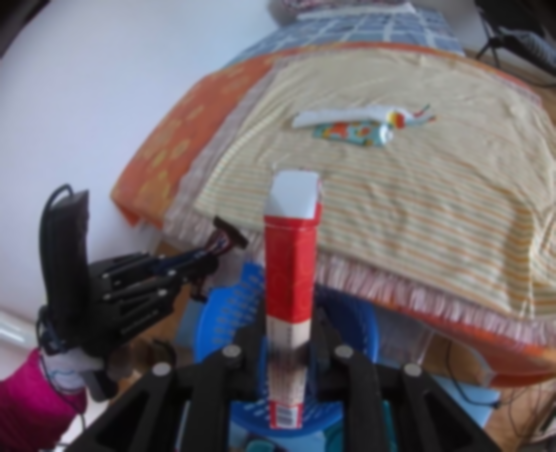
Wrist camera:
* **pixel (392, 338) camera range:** 0.390 m.
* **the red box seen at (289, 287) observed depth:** 0.079 m.
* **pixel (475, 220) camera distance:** 0.163 m.
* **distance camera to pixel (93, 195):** 0.622 m.
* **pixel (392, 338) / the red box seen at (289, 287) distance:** 0.443 m.
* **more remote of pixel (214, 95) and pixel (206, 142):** Pixel (214, 95).
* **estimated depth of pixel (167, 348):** 0.486 m.
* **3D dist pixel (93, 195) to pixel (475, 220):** 0.984 m.
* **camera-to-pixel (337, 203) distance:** 0.236 m.
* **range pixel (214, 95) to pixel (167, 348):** 0.734 m.
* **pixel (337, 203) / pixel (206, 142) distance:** 0.328 m.
